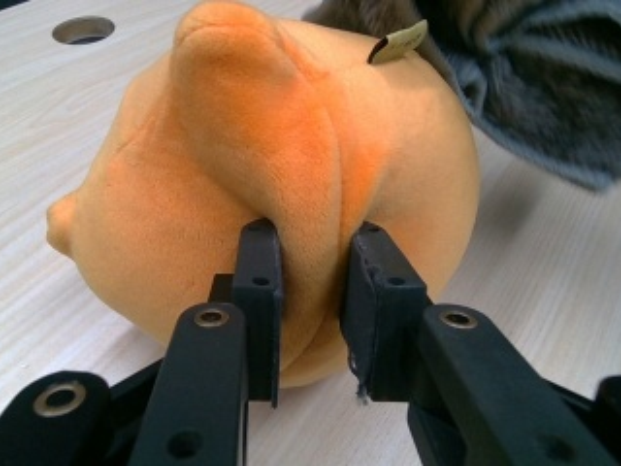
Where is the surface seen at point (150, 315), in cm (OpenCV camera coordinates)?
(-4.5, 2.3, 11.4)

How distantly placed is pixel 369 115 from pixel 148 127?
54 millimetres

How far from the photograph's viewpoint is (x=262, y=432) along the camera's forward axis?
15.5cm

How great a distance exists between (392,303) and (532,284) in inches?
6.41

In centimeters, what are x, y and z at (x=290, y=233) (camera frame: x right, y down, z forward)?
(-0.5, 0.0, 9.5)

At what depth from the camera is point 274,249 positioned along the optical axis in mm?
89

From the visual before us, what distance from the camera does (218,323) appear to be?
0.070m

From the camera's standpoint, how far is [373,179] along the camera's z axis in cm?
9.9

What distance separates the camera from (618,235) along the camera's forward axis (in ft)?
0.776

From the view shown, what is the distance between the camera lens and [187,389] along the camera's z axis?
0.055 meters

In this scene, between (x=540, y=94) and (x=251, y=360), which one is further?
(x=540, y=94)

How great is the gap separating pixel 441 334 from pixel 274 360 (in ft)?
0.100

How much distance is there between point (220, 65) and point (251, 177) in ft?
0.080

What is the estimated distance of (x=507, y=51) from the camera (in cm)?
15.0

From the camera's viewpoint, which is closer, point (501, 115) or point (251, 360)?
point (251, 360)

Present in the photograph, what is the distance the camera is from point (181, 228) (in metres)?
0.102

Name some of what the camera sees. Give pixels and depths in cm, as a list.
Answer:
- orange plush toy (251, 164): 9.3 cm

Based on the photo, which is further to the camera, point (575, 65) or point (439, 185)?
point (575, 65)
